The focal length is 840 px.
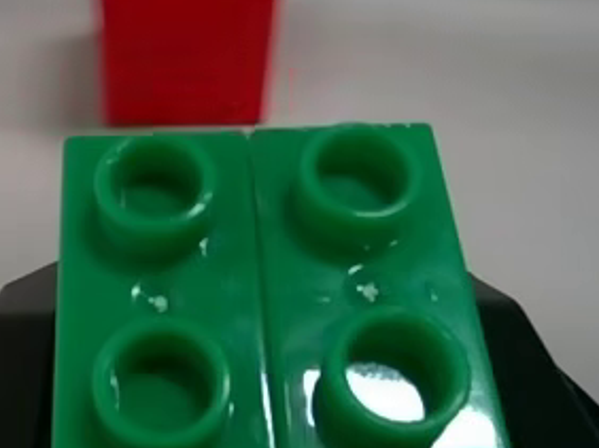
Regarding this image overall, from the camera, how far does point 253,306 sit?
0.07 m

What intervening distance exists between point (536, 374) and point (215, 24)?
86mm

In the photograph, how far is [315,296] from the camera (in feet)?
0.23

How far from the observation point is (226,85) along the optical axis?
15.1cm

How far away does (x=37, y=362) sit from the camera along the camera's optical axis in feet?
0.23

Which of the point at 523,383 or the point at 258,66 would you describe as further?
the point at 258,66

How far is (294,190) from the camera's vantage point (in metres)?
0.07

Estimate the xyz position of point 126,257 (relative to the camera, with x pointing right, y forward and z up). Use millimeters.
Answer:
(-14, 69, -3)

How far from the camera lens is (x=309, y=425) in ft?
0.21

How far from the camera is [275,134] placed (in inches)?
3.01

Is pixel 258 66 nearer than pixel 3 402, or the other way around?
pixel 3 402

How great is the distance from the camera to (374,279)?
0.236 feet

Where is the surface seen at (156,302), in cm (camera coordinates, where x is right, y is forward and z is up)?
(-1.2, 6.8, -0.6)

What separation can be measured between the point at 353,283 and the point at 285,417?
1.3 centimetres

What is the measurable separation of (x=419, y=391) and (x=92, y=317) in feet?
0.09

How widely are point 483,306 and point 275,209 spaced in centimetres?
2.5

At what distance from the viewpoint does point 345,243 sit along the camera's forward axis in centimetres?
7.2

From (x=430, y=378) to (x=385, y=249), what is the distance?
0.01 m

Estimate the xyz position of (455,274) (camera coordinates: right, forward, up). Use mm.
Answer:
(13, 74, -4)

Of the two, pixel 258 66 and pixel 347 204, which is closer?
pixel 347 204

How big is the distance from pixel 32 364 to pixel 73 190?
16 millimetres
